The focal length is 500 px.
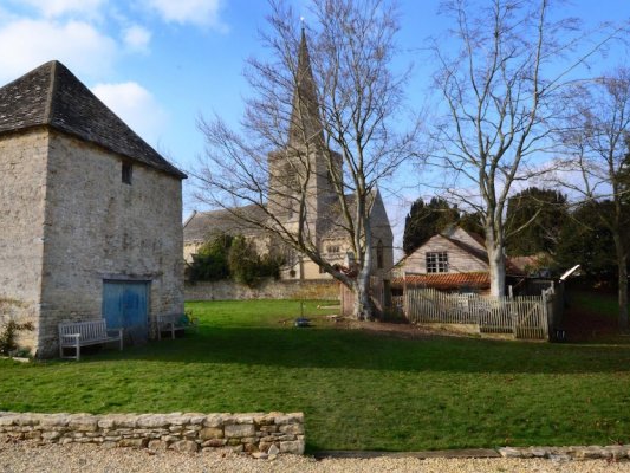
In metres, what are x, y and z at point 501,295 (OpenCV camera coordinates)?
(7.78, 2.44, 21.23)

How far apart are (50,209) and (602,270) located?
33.3 m

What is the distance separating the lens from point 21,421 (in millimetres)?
6856

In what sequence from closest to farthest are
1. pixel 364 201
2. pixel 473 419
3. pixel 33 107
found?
pixel 473 419
pixel 33 107
pixel 364 201

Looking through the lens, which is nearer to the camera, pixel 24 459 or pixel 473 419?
pixel 24 459

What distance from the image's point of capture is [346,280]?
21935 millimetres

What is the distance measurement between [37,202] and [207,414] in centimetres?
927

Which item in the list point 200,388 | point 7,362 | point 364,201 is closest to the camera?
point 200,388

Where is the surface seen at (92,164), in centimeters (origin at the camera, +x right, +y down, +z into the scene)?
(-661, -213, 1473)

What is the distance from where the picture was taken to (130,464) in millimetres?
6152

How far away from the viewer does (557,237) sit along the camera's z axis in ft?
115

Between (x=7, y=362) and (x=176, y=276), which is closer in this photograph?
(x=7, y=362)

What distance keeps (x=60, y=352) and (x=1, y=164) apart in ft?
18.1

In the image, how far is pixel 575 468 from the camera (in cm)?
641

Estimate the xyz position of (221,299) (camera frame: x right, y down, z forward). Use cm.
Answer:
(-755, 511, 4033)

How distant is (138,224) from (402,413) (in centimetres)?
1144

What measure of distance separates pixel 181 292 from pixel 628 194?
21.3 meters

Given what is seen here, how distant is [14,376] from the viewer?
10.4 m

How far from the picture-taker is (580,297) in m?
33.4

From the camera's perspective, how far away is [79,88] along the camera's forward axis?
16.6 metres

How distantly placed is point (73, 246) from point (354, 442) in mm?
10275

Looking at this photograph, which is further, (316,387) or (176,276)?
(176,276)

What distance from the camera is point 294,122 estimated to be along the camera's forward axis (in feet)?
70.3
